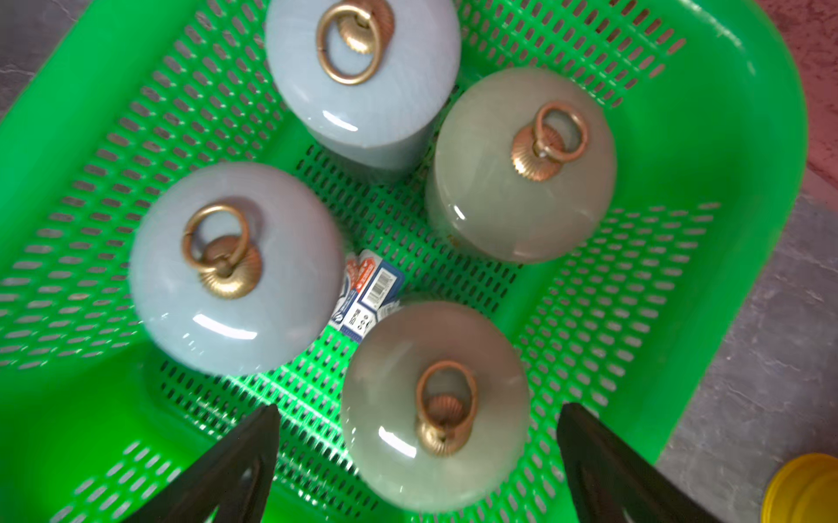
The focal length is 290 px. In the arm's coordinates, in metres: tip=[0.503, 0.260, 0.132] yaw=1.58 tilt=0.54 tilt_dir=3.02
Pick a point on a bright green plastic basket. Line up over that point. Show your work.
Bright green plastic basket: pixel (152, 99)
Where the gripper would land: (412, 406)
Error right in the image ~ -0.109 m
Error up in the image ~ 0.112 m
Image right, in the arm's axes = (cos(yaw), sin(yaw)) = (cos(1.58), sin(1.58)) = (-0.009, 1.000)
Image up, in the arm's axes = (-sin(yaw), cos(yaw)) = (-1.000, -0.009)
Move = error right * image right + error up * image up = -0.109 * (-0.009, 1.000) + 0.112 * (-1.000, -0.009) = (-0.111, -0.110) m
Target = tip + move = (0.503, 0.260) + (-0.111, -0.110) = (0.392, 0.150) m
Distance to move = sqrt((-0.111)**2 + (-0.110)**2) = 0.156 m
Lined up to begin with (within 0.02 m)? 0.156 >= 0.02, so no
